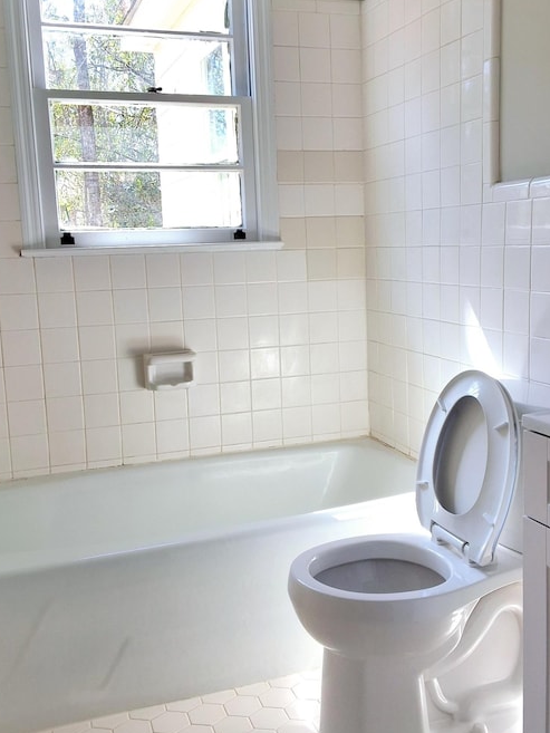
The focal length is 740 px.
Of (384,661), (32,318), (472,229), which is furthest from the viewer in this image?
(32,318)

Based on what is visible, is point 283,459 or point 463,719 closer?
point 463,719

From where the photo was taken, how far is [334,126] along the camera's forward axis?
2.80m

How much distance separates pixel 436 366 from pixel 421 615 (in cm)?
100

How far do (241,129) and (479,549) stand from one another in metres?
1.73

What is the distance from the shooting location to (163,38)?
103 inches

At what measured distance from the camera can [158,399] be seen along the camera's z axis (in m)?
2.74

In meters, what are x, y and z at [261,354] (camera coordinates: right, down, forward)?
(-0.05, -0.05, 2.84)

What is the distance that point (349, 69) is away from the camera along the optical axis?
110 inches

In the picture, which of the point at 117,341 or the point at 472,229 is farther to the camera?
the point at 117,341

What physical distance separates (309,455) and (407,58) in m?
1.47

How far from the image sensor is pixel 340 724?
178 cm

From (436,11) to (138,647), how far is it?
2070 mm

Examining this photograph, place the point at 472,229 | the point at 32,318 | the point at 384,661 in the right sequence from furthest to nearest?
the point at 32,318 → the point at 472,229 → the point at 384,661

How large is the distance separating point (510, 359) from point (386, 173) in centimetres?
97

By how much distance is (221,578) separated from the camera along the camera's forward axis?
2.08 metres

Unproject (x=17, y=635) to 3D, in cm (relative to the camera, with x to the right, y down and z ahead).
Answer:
(-66, 69, 194)

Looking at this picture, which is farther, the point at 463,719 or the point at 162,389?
the point at 162,389

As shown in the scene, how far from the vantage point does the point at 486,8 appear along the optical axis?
201cm

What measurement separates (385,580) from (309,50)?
6.27 feet

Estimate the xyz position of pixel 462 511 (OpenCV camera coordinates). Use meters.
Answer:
(0.50, 0.38, 1.95)

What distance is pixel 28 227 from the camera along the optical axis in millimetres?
2518

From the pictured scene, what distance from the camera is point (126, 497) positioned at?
8.67ft
